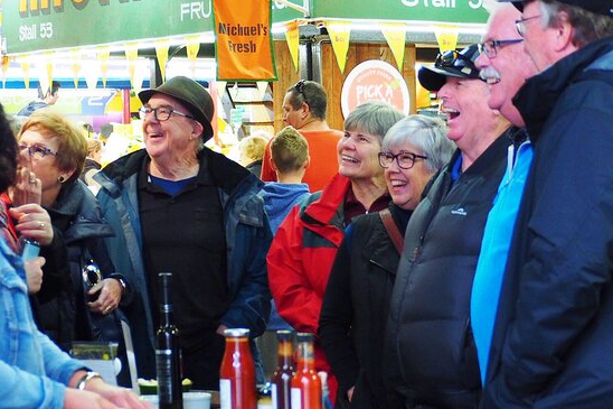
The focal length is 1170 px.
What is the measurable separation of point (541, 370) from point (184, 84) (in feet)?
9.29

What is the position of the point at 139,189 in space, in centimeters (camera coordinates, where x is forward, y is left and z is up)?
(500, 72, 6)

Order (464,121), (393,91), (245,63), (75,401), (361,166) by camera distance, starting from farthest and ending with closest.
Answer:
(393,91) → (245,63) → (361,166) → (464,121) → (75,401)

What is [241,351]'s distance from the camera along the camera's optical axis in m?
3.38

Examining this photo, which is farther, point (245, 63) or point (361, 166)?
point (245, 63)

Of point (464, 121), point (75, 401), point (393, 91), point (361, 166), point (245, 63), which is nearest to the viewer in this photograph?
point (75, 401)

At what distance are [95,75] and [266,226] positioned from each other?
10252 mm

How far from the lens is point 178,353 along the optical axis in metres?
3.82

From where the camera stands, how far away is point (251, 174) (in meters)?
5.02

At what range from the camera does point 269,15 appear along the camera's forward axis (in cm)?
918

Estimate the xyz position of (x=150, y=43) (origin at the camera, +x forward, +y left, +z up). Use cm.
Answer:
(1250, 167, 172)

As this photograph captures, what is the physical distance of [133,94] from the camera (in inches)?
720

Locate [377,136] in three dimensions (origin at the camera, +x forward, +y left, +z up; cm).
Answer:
(492, -30, 29)

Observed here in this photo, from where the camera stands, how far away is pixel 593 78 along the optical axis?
2673mm

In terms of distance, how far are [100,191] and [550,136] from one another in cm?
276

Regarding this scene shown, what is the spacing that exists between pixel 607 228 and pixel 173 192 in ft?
8.91

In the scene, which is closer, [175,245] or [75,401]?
[75,401]

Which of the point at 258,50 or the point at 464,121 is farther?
the point at 258,50

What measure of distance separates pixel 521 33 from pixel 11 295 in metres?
1.39

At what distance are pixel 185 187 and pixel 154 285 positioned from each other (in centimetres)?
44

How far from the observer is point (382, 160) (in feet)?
14.8

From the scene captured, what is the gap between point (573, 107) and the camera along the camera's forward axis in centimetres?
267

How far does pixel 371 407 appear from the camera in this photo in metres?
4.26
